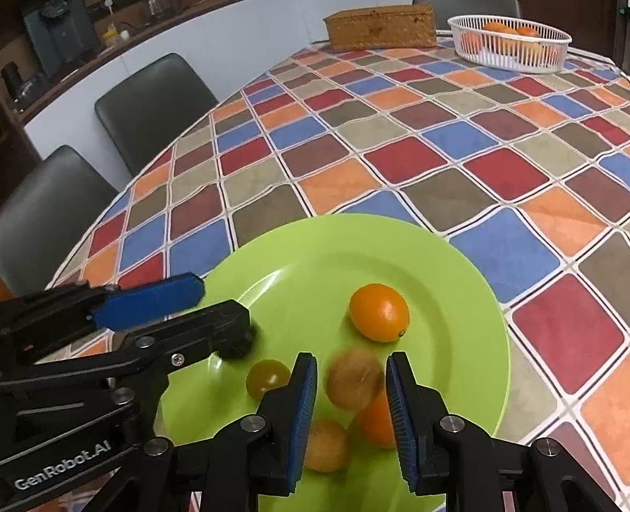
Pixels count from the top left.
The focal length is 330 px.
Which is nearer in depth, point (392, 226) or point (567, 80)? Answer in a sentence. Looking at point (392, 226) and point (567, 80), what sits nearer the lens is point (392, 226).
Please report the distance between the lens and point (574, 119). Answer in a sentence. The camera sees point (574, 119) at a depth of 12.2 inches.
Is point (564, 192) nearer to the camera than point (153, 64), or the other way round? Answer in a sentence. The nearer to the camera, of point (153, 64) and point (564, 192), is point (564, 192).
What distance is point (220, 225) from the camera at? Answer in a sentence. The camera depth at point (220, 225) is 12.6 inches.
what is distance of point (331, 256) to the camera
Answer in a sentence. Measured from the camera, point (331, 256) is 9.3 inches away.
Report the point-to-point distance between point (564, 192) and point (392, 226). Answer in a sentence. The distance from point (564, 192) to point (392, 226) is 6.9 inches.
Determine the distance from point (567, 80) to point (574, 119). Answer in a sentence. The direct distance between point (567, 80) and point (574, 119) works out to 7.6 inches.
